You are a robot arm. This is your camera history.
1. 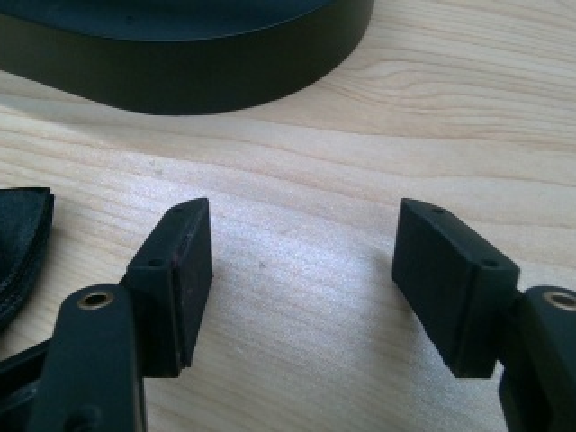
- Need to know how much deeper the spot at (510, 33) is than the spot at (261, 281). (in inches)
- 2.2 inches
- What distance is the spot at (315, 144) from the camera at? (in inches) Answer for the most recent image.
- 5.2 inches
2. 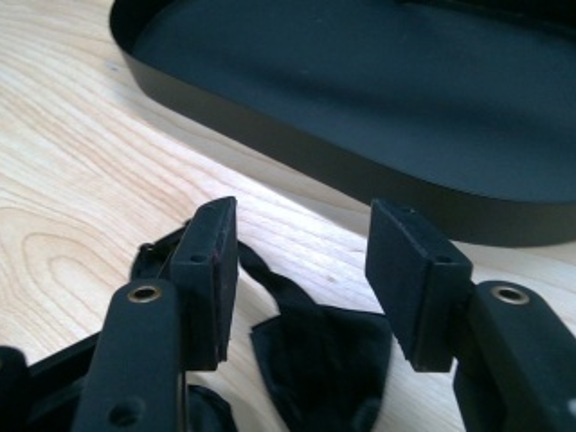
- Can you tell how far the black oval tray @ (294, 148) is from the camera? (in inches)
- 6.5 inches
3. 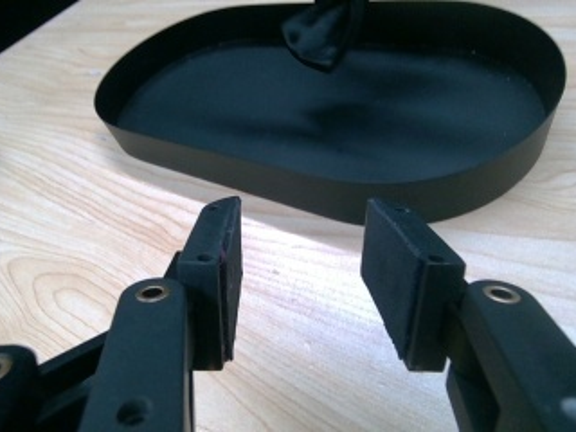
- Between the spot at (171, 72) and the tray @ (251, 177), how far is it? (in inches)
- 7.4 inches
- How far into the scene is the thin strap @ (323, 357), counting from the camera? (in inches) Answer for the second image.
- 4.5 inches
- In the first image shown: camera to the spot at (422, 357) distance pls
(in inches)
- 4.0 inches
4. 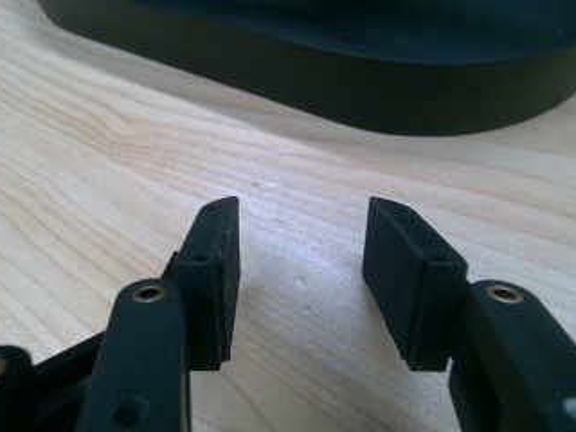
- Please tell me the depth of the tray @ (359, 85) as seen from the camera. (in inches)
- 4.9 inches
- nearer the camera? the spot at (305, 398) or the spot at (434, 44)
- the spot at (305, 398)
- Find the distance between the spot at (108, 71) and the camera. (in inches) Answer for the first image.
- 4.8 inches
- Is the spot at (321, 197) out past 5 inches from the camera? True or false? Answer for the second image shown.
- true
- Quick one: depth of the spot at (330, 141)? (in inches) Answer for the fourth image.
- 5.5 inches
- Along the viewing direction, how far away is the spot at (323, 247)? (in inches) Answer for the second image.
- 6.2 inches
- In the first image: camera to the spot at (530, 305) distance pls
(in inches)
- 2.4 inches
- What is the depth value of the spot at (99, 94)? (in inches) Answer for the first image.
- 5.3 inches
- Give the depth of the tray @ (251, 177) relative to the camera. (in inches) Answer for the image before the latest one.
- 7.9 inches
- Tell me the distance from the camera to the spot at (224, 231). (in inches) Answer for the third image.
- 3.4 inches
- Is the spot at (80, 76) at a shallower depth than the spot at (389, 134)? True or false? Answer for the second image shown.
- false
